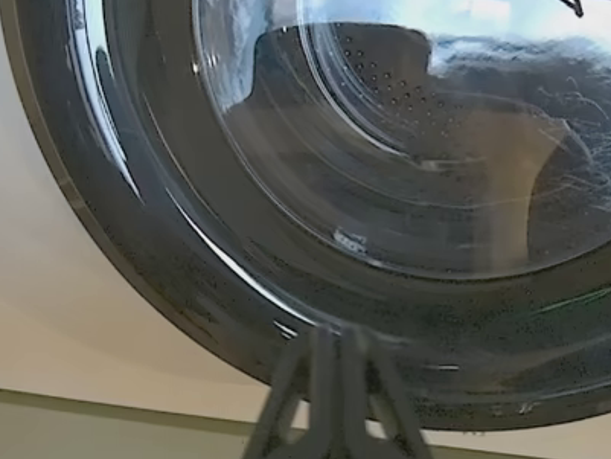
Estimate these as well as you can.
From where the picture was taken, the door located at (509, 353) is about 44.2 centimeters away.
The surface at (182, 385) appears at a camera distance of 55.5 centimeters.
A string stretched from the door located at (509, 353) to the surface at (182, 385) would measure 24.5 centimeters.
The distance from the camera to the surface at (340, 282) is 45.7 centimeters.
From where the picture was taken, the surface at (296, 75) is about 43.5 centimeters away.
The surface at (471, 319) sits 44.6 centimeters from the camera.
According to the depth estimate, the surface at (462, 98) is 41.9 centimeters from the camera.
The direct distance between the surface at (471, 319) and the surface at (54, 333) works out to 30.9 centimeters.
